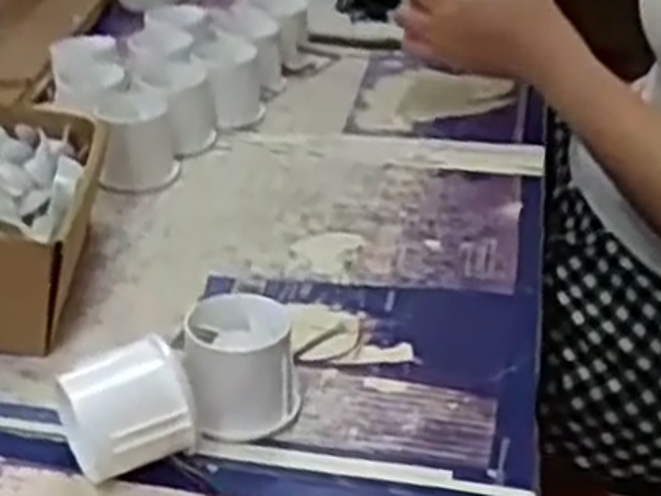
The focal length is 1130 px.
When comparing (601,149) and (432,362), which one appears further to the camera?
(601,149)

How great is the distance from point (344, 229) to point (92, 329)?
0.608 feet

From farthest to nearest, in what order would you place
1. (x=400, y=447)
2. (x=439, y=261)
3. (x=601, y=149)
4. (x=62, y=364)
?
1. (x=601, y=149)
2. (x=439, y=261)
3. (x=62, y=364)
4. (x=400, y=447)

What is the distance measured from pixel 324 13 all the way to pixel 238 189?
1.033ft

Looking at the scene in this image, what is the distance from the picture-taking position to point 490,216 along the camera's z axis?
73.4 centimetres

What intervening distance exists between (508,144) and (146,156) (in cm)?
26.5

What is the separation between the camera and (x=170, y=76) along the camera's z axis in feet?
2.718

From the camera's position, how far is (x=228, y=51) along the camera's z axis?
34.49 inches

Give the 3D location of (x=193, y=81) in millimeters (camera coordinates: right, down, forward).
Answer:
(-97, -117, 805)

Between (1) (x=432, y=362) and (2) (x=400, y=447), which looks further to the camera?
(1) (x=432, y=362)

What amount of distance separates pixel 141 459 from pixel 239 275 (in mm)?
200

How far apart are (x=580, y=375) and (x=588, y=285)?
0.070 m

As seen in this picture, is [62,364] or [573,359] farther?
[573,359]

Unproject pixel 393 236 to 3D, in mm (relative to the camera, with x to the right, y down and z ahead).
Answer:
(39, -6, 714)

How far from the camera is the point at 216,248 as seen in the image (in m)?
0.701

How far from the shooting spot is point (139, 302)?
65.1 cm

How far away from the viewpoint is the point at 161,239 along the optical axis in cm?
71.4

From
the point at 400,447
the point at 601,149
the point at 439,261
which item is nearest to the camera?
the point at 400,447

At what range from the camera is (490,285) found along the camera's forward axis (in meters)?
0.670

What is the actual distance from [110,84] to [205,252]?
20.7 cm

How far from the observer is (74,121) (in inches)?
27.82

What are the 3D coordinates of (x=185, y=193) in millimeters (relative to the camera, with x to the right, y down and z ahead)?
(-98, -36, 762)

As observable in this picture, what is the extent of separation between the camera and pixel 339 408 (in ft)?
1.818
